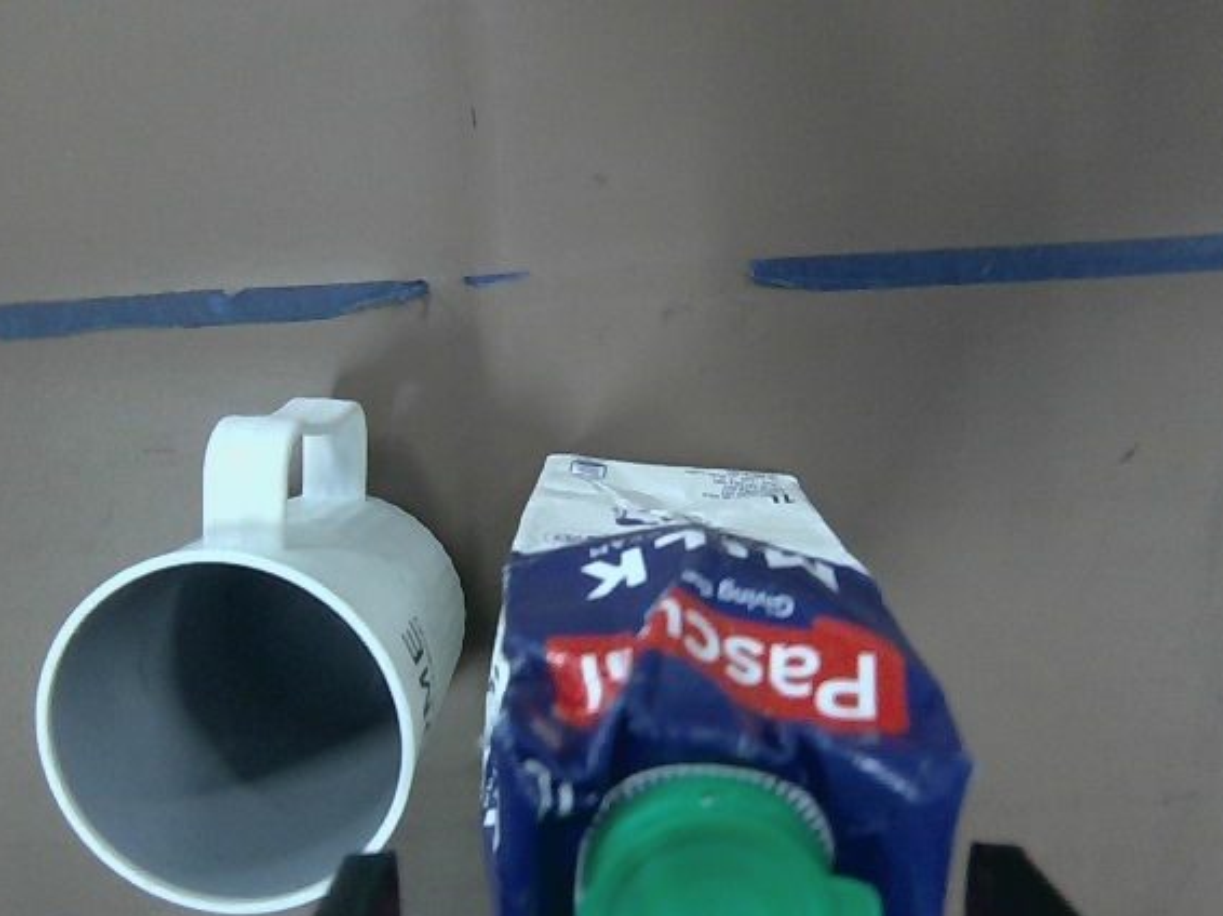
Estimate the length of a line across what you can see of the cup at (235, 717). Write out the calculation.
Real size ≈ 11.5 cm
Opposite edges: (116, 872), (398, 508)
Size in pixels = √((398 − 116)² + (872 − 508)²) = 460 px
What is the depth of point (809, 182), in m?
0.28
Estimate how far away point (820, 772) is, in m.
0.12
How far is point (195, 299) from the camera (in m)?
0.29
